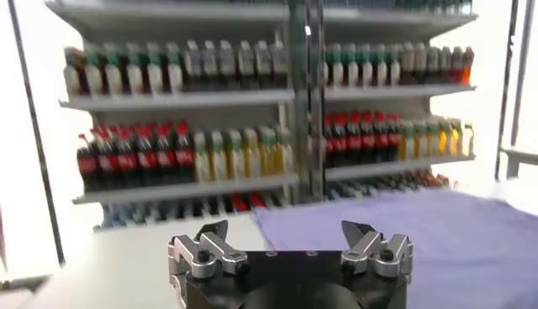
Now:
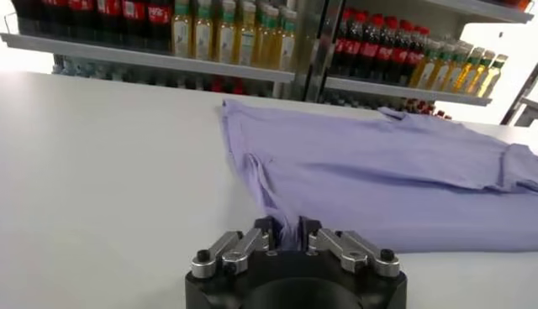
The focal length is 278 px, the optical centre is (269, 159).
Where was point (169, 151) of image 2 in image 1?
hidden
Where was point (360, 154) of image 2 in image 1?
hidden
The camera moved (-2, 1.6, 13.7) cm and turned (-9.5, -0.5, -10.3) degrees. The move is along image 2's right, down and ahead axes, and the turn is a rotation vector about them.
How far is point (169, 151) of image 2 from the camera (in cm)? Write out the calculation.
Same point in image 1: hidden, so can't triangulate
Depth by eye ≈ 29.6 cm
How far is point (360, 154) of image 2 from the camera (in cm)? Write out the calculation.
Same point in image 1: hidden, so can't triangulate
Depth by eye ≈ 36.8 cm
